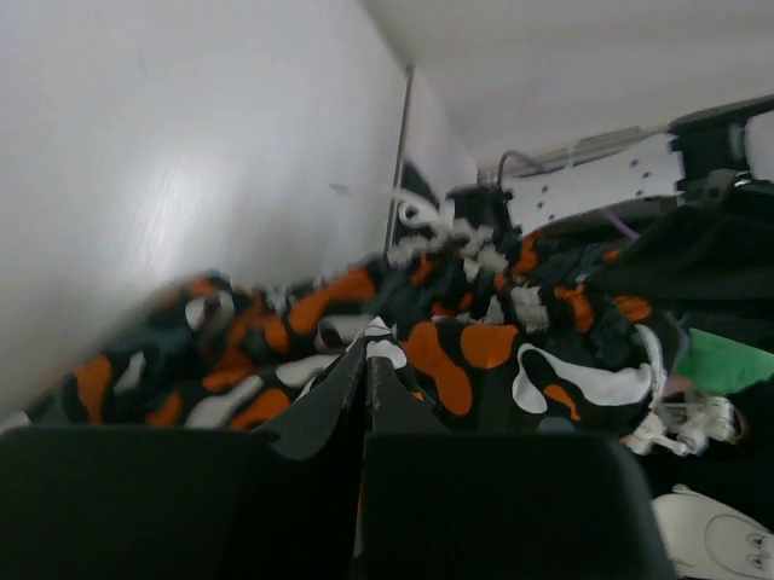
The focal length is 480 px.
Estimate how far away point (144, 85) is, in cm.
33.9
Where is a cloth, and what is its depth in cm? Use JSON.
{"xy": [523, 363], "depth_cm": 20.2}
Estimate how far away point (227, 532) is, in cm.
3.5
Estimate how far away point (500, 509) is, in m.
0.03
